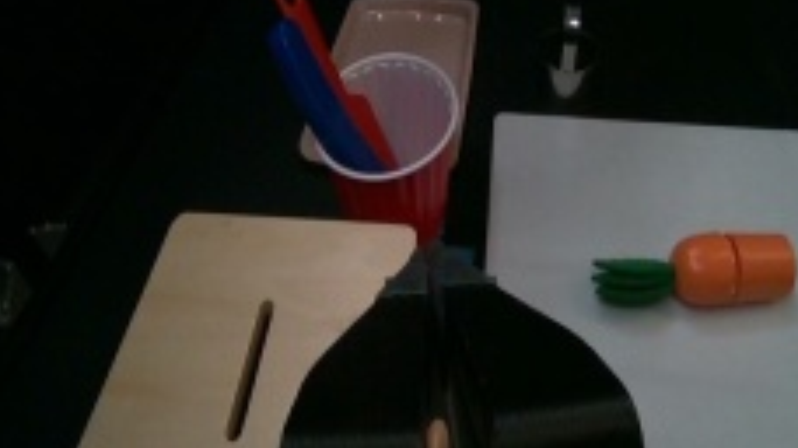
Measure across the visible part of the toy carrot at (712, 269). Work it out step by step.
Actual size ≈ 12.3 cm
Opposite edges: (596, 269), (796, 269)
Size in pixels = 796 - 596 = 200 px
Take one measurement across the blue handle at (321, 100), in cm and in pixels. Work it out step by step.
Actual size ≈ 2.3 cm
Opposite edges: (301, 113), (334, 93)
Size in pixels = √((334 - 301)² + (113 - 93)²) = 39 px
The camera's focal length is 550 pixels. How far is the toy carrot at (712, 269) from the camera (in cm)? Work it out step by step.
Distance from the camera = focal length · actual size / size in pixels = 550 · 12.3 / 200 = 33.8 cm
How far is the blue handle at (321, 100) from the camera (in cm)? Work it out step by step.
Distance from the camera = focal length · actual size / size in pixels = 550 · 2.3 / 39 = 32.4 cm
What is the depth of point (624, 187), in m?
0.446
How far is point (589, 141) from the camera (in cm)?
47.7
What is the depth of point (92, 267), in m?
0.445
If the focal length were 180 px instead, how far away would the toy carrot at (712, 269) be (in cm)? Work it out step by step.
Distance from the camera = focal length · actual size / size in pixels = 180 · 12.3 / 200 = 11.1 cm
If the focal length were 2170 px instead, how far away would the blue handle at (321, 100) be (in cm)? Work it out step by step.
Distance from the camera = focal length · actual size / size in pixels = 2170 · 2.3 / 39 = 128.0 cm
